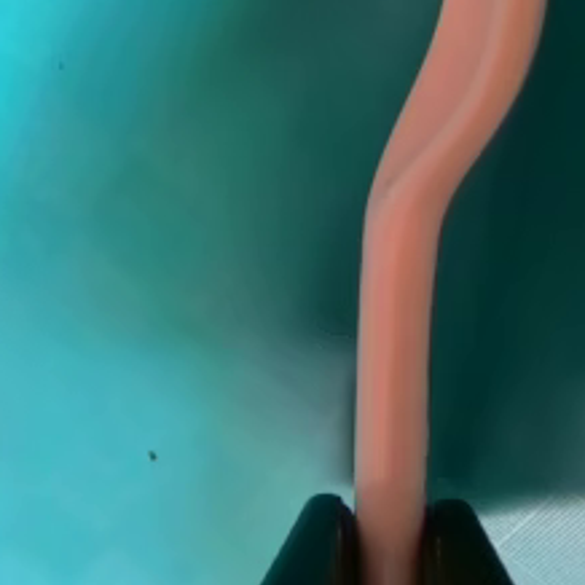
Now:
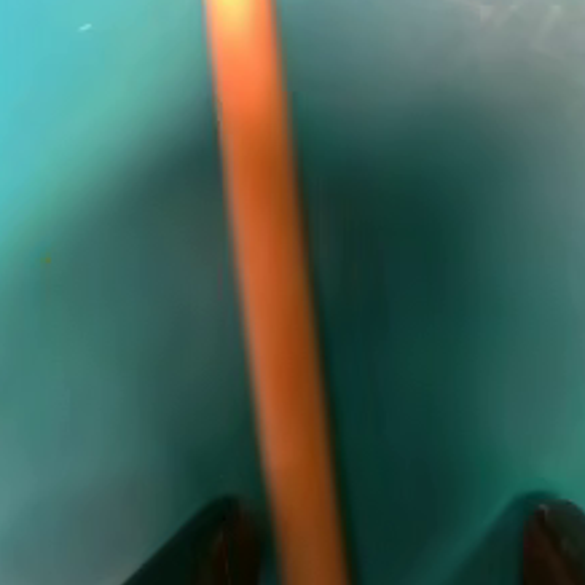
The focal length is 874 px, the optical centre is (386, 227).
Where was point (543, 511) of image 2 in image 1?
on the gripper
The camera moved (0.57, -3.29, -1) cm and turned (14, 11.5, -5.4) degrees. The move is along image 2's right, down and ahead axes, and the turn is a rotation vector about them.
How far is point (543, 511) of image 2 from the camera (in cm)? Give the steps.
Match in image 1: it moves with the camera, so can't triangulate
Depth by eye: about 9.0 cm
